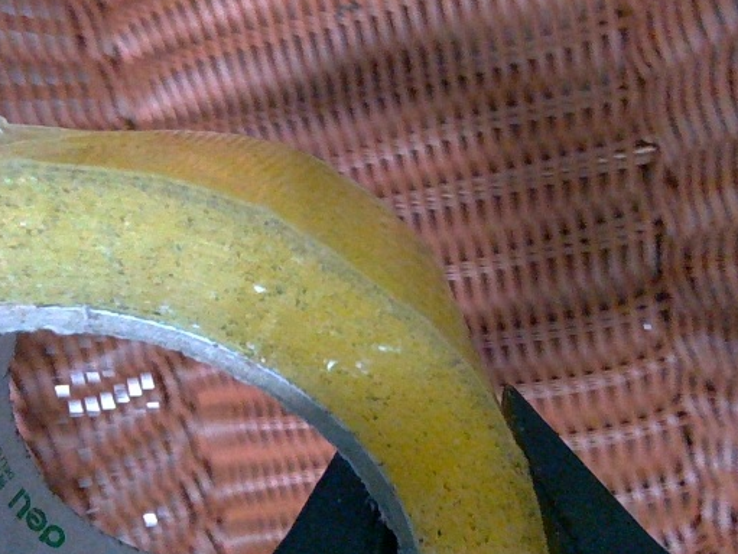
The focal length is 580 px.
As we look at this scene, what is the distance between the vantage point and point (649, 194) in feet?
0.53

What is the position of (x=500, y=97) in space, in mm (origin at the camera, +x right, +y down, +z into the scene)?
(39, -53, 170)

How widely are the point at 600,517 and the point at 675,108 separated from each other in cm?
12.1

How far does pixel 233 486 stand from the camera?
213mm

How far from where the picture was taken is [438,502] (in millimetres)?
66

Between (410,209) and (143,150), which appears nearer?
(143,150)

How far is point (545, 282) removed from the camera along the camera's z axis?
173mm

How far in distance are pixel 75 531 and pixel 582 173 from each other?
15.4cm

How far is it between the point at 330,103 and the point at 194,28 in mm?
55

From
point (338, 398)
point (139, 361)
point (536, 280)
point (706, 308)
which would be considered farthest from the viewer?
point (139, 361)

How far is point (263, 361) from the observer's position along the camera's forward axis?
62 mm

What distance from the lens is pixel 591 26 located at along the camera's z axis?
16.0 centimetres

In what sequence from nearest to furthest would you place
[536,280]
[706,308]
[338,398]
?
[338,398]
[706,308]
[536,280]

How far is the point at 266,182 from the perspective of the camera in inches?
2.71

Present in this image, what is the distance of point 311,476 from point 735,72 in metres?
0.17

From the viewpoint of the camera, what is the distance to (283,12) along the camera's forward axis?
18.4cm

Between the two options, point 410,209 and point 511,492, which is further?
point 410,209

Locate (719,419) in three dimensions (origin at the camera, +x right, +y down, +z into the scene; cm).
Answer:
(9.8, 4.0, 15.7)

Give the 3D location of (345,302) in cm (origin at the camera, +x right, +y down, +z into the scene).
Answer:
(-0.2, 0.3, 6.0)

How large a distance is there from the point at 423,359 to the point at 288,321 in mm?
15

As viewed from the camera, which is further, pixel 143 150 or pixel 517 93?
pixel 517 93

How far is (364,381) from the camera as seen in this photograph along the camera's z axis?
62 mm

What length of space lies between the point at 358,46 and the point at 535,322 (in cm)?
10.2
